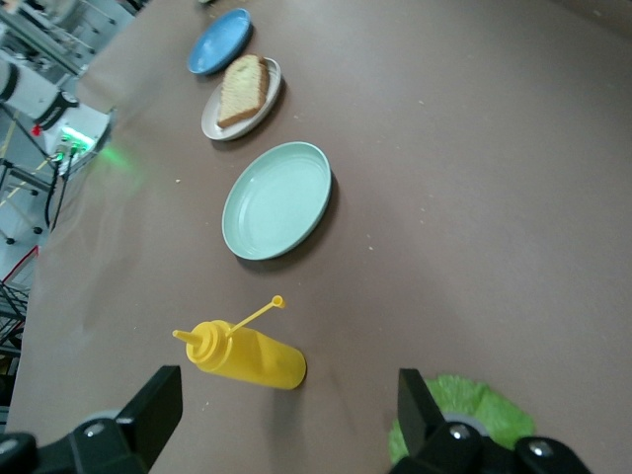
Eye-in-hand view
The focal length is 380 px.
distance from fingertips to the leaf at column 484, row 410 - 239 millimeters.
